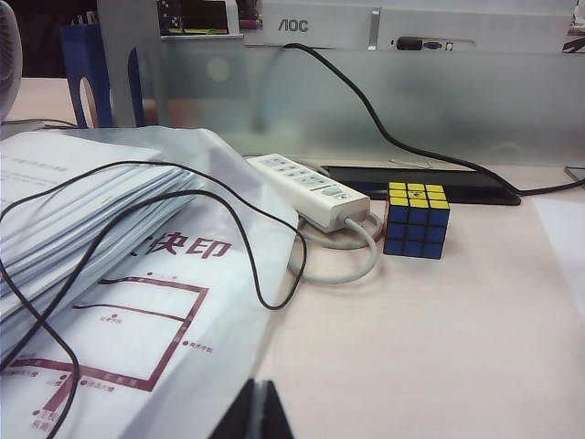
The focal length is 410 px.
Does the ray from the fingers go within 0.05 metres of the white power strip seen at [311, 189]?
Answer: no
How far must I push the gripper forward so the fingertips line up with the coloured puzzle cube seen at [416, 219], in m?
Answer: 0.292 metres more.
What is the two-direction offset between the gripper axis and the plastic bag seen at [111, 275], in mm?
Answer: Aligning the claw with the plastic bag seen at [111, 275] in the gripper's own frame takes 148 millimetres left and 126 millimetres down.
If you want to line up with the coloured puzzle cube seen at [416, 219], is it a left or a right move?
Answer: Confirmed: right.
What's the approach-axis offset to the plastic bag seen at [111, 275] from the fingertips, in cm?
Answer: The plastic bag seen at [111, 275] is 21.1 centimetres ahead.
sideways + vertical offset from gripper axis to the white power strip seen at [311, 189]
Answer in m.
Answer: To line the gripper up with the white power strip seen at [311, 189] in its own frame, it should move 0.018 metres right and 0.117 metres down.
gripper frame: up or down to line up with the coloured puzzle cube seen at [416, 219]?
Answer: In gripper coordinates, the vertical direction toward the coloured puzzle cube seen at [416, 219] is down.
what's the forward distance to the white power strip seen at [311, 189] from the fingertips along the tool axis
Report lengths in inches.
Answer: About 14.3 inches, forward only.
